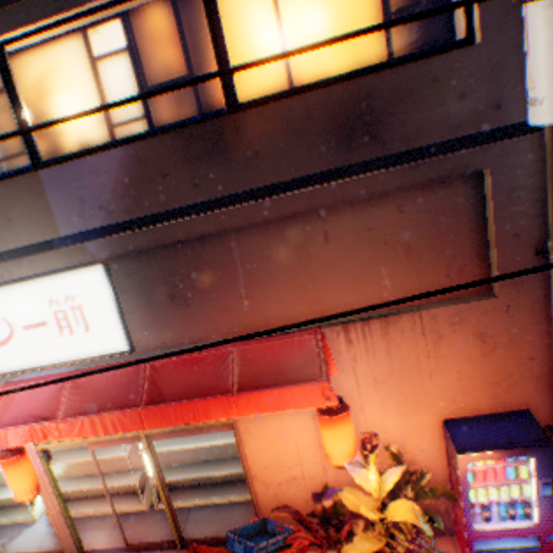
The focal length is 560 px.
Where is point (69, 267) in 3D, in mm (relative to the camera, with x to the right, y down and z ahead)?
(-3108, -126, 8082)

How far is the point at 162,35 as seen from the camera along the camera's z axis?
7983 millimetres

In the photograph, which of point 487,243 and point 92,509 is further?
point 92,509

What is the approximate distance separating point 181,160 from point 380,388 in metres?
4.19

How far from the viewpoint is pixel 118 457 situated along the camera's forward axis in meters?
10.9

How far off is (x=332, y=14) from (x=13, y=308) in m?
6.10

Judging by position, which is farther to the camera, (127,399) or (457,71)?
(127,399)

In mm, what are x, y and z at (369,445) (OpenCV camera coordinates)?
(1140, 2158, 7183)

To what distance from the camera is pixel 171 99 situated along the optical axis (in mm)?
8197

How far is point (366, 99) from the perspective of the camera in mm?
7179

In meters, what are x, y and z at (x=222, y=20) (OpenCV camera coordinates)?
(-0.79, -3.35, 7.93)

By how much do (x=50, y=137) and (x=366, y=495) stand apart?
702 centimetres

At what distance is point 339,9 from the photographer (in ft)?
25.9

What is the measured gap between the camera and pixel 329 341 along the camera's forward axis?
26.4 ft

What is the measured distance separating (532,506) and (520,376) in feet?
5.69

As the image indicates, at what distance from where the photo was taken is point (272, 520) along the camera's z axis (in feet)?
28.2

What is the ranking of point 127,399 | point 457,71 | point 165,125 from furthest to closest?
point 165,125, point 127,399, point 457,71

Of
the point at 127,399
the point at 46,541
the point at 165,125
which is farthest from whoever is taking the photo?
the point at 46,541

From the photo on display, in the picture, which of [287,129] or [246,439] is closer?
[287,129]

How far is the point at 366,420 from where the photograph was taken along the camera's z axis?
27.4 feet

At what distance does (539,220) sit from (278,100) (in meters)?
3.47

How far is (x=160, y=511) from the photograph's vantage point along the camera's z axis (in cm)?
1048

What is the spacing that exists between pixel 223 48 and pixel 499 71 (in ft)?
10.3
